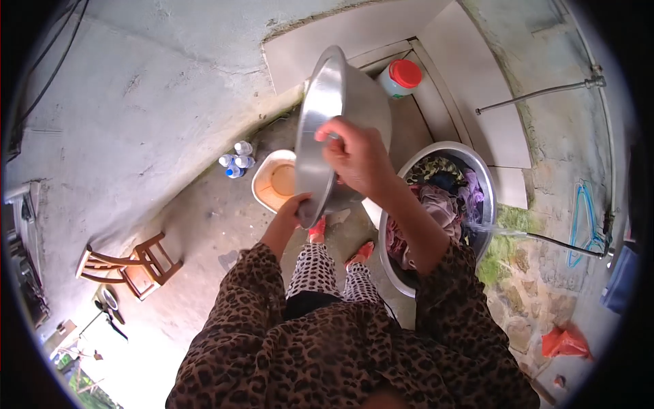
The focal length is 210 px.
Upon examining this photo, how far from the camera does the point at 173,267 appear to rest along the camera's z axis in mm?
1082

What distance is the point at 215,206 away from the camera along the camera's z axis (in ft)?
3.761

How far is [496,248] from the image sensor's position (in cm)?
104.7

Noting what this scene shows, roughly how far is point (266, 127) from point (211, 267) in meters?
0.981

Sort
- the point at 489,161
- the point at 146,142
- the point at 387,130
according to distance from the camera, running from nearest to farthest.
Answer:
the point at 387,130 < the point at 146,142 < the point at 489,161

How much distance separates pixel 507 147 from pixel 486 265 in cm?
103.6

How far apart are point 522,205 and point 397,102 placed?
0.892 m

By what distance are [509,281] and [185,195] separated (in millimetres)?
2337

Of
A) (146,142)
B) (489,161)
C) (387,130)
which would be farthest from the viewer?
(489,161)

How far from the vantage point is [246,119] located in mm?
859

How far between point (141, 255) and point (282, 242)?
43.43 inches

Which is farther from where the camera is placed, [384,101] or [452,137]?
[452,137]

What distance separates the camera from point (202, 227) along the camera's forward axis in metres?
1.154

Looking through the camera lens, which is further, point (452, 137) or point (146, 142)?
point (452, 137)

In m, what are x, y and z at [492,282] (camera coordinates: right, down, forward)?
(1.351, 0.731, 1.172)

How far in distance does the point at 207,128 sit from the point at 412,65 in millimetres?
907

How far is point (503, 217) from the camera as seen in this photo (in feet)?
3.064

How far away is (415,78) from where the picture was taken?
0.784m

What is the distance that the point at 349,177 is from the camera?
10.26 inches

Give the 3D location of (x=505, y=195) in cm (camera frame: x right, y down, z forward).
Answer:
(101.4, 1.9, 85.6)

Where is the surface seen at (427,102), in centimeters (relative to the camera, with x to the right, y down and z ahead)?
(54.5, -47.9, 95.7)

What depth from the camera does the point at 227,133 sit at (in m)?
0.854
